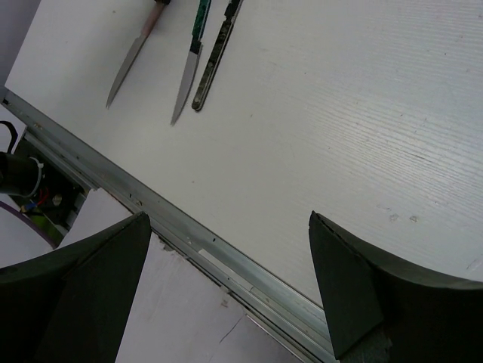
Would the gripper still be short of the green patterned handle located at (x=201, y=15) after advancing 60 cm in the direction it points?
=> nope
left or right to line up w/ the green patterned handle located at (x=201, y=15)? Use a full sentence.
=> With the gripper as reference, the green patterned handle located at (x=201, y=15) sits to the left.
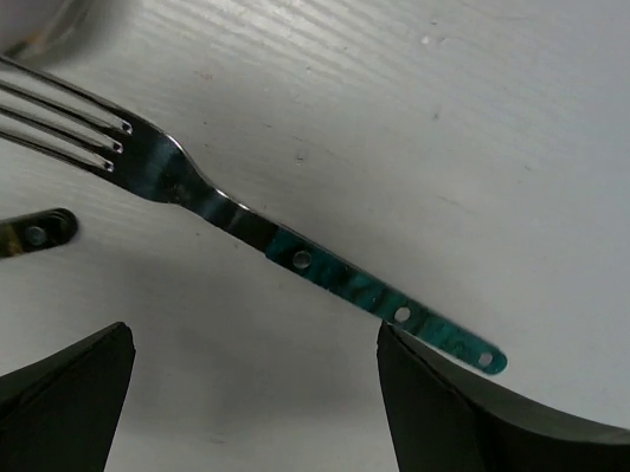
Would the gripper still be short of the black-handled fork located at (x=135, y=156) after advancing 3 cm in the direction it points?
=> yep
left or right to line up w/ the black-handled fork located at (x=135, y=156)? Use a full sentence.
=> With the gripper as reference, the black-handled fork located at (x=135, y=156) sits to the left.
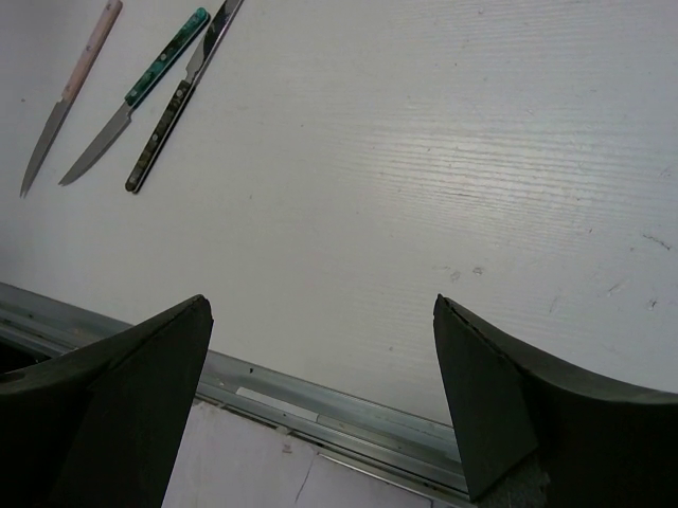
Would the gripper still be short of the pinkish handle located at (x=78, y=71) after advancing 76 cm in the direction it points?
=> nope
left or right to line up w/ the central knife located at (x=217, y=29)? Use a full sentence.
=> With the gripper as reference, the central knife located at (x=217, y=29) sits to the left.
